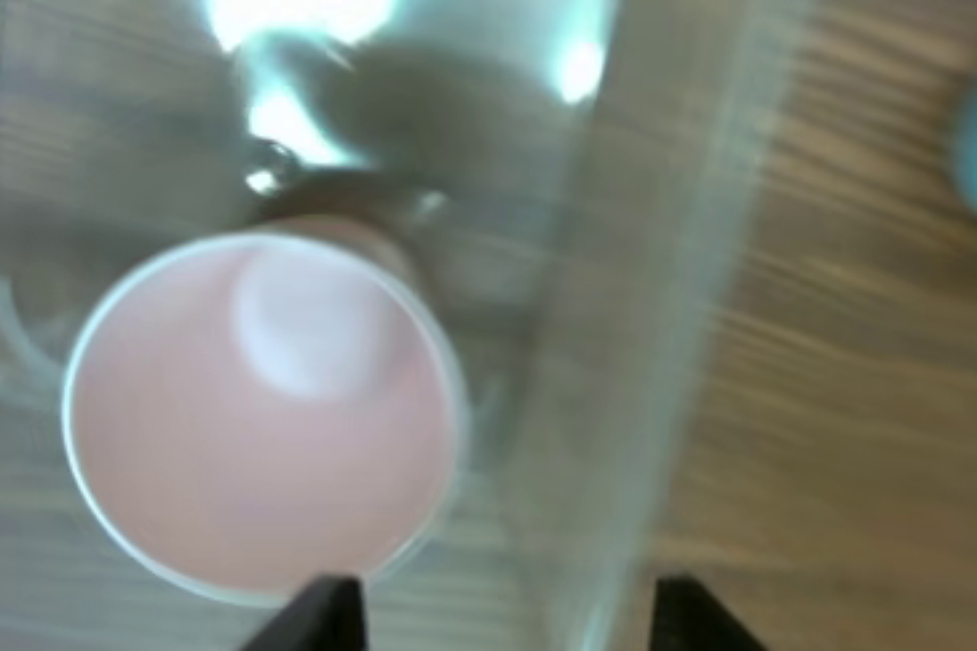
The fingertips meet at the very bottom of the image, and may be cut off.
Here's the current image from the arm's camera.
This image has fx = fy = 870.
the container at pixel (x=12, y=70) distance along gripper axis:
164 mm
L/R of the container at pixel (x=12, y=70) w.r.t. gripper:
left
